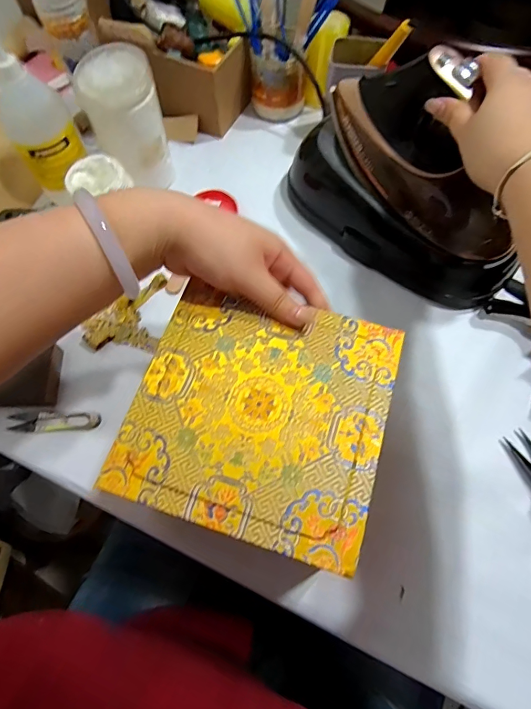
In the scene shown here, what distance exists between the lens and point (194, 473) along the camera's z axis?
28.5cm

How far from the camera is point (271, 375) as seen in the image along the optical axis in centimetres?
31.3

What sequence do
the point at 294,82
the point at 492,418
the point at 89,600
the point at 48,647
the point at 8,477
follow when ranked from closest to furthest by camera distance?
the point at 48,647
the point at 492,418
the point at 89,600
the point at 294,82
the point at 8,477

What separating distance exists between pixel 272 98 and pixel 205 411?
1.667 feet

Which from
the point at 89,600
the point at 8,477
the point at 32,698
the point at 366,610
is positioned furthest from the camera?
the point at 8,477

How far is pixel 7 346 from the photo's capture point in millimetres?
283

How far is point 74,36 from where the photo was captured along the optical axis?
18.84 inches

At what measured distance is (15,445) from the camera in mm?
438

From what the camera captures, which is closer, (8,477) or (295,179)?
(295,179)

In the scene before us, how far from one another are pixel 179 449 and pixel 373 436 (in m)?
0.14

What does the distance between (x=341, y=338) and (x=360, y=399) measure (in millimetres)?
50

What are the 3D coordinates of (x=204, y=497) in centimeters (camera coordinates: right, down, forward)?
(-4.1, 9.6, 27.9)

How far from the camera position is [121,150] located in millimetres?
495

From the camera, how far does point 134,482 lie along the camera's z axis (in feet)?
0.93

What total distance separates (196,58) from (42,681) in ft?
2.19

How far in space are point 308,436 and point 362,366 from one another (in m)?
0.07

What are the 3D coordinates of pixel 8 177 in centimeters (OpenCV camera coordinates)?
(-35.9, -24.6, 57.3)

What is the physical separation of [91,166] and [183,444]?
36.9 cm

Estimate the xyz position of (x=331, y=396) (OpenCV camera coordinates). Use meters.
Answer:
(0.048, 0.031, 0.306)

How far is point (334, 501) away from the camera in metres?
0.28

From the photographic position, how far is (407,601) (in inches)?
14.89

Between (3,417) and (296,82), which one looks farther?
(296,82)

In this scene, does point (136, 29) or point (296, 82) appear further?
point (296, 82)
